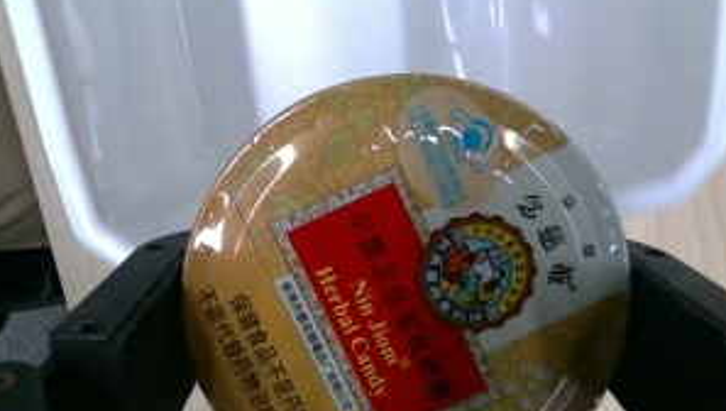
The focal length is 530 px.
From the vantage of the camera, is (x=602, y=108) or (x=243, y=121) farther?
(x=602, y=108)

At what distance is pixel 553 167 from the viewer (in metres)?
0.080

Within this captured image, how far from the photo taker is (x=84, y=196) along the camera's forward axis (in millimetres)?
256

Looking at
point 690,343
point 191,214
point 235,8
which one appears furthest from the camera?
point 191,214

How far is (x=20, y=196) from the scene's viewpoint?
1.058 ft

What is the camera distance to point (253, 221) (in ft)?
0.257

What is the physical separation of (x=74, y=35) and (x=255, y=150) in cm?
20.9

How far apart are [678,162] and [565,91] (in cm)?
7.9

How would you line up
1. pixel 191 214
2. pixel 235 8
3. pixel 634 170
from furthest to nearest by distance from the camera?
pixel 634 170 > pixel 191 214 > pixel 235 8

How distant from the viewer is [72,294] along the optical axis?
0.878ft

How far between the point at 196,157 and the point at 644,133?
23.3 centimetres

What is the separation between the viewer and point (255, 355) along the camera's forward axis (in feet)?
0.264

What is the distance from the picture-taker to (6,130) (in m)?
0.306

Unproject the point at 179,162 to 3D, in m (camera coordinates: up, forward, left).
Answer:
(0.021, 0.259, 0.090)

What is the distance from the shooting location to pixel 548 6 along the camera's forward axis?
0.264m

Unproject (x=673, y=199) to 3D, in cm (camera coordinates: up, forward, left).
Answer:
(0.3, 30.1, -17.2)

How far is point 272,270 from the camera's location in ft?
0.258

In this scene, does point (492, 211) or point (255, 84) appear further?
point (255, 84)

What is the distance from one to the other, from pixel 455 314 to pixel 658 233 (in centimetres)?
27.1

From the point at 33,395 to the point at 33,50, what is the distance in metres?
0.228

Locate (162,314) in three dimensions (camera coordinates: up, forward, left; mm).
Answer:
(-16, 77, 30)

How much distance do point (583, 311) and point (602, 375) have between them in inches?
0.45

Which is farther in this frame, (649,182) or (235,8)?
(649,182)
